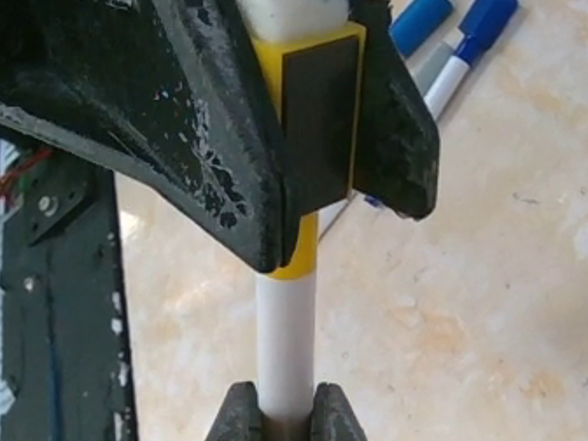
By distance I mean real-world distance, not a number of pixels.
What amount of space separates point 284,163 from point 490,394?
0.681 feet

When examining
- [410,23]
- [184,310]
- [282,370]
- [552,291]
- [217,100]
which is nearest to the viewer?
[217,100]

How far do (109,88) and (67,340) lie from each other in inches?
14.65

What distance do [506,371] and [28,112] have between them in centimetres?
20.0

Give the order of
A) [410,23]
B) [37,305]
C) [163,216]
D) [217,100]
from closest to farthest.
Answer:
[217,100], [410,23], [163,216], [37,305]

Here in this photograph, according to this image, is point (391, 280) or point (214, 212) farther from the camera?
point (391, 280)

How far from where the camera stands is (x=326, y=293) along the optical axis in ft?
1.10

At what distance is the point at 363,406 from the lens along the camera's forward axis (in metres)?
0.30

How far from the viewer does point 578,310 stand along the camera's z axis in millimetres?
257

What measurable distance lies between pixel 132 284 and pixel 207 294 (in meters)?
0.07

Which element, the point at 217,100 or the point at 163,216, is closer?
the point at 217,100

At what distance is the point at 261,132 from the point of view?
0.274ft

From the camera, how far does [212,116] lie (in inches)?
3.42

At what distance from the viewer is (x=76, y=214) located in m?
0.50

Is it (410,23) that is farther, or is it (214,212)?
(410,23)

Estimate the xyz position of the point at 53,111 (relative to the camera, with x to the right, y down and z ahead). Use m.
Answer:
(-0.037, -0.017, 0.119)

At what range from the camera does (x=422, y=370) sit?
11.40 inches

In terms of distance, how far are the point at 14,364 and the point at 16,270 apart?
0.07 metres

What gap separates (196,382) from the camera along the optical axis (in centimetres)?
37.3

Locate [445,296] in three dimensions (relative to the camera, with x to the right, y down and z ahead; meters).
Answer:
(0.060, 0.030, 0.295)

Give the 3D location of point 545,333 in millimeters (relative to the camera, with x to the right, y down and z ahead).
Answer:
(89, 40, 262)

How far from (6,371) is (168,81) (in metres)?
0.44

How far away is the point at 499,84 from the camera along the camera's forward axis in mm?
317
